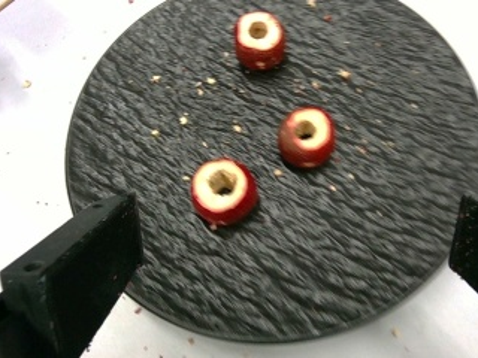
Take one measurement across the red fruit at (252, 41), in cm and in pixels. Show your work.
Physical size ≈ 2.7 cm
Edges: (235, 41), (284, 41)
Size in pixels = 284 - 235 = 49 px
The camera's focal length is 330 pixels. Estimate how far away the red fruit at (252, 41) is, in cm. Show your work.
Depth = focal length × physical size / size in pixels = 330 × 2.7 / 49 = 18.2 cm
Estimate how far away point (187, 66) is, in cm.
19.3
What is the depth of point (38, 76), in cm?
21.7
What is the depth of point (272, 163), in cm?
16.9
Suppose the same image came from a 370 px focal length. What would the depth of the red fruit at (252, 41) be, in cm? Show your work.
Depth = focal length × physical size / size in pixels = 370 × 2.7 / 49 = 20.4 cm
